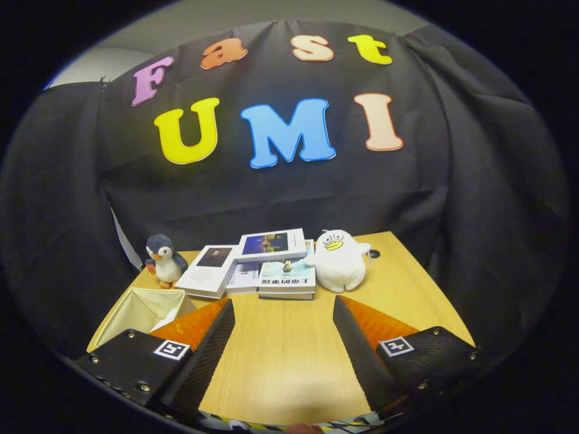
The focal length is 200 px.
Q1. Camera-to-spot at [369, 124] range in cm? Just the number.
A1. 70.8

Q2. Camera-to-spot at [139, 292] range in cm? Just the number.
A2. 38.1

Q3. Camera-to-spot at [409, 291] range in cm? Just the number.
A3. 49.3

